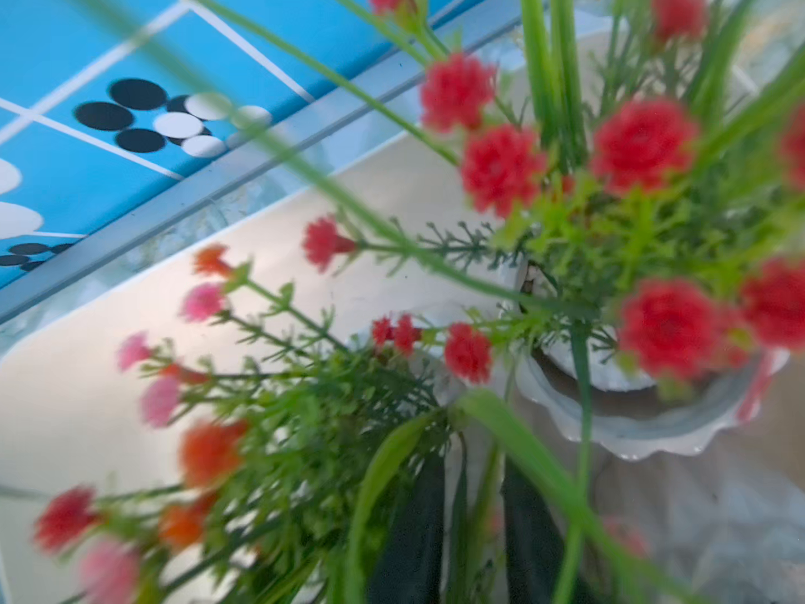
(1) If the camera pans right, will the red-flowered pot @ (648, 427) drift toward the middle of the frame?
Solution: Yes
(2) Panning which way, left or right, would bring the storage box @ (83, 398) through the centre of the view before it exits?
Solution: Left
(3) If we cropped this photo down to only its left half, would the part of the red-flowered pot @ (648, 427) still be in it?
Solution: No
